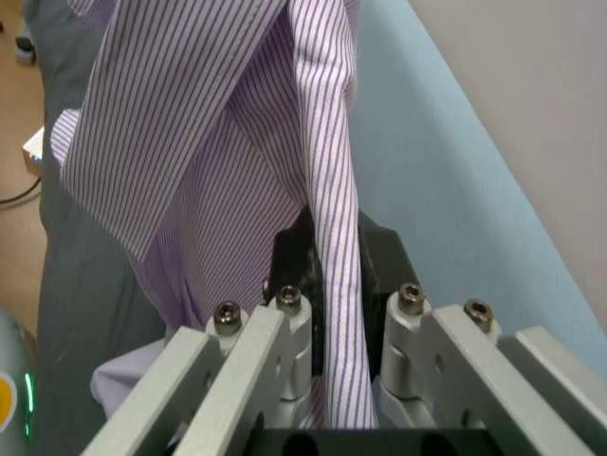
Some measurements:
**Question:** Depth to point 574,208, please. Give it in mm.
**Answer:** Approx. 493 millimetres

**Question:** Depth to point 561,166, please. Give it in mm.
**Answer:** Approx. 503 millimetres

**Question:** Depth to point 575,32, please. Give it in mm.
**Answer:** Approx. 481 millimetres

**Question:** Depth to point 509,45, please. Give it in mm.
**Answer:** Approx. 555 millimetres

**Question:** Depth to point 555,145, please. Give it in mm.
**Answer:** Approx. 509 millimetres

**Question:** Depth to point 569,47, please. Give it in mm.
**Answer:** Approx. 487 millimetres

